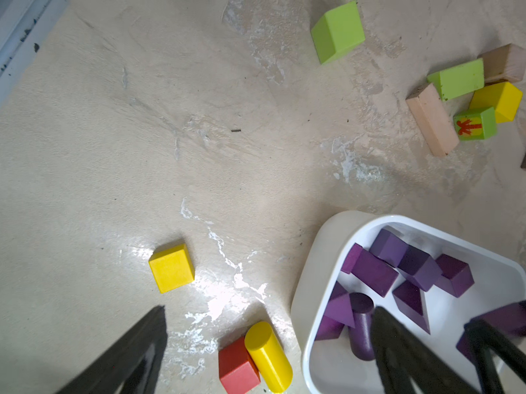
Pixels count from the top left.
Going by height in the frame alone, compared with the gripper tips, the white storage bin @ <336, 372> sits lower.
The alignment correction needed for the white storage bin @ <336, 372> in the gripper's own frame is 3 inches to the right and 6 inches down.
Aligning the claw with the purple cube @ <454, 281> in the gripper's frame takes 8 inches to the right and 4 inches down.
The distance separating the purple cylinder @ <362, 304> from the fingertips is 7 inches.
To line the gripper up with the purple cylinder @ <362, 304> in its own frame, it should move 4 inches to the right and 5 inches down.
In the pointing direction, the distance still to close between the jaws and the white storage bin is 2 inches.
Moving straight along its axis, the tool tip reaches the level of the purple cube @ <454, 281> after 5 inches.
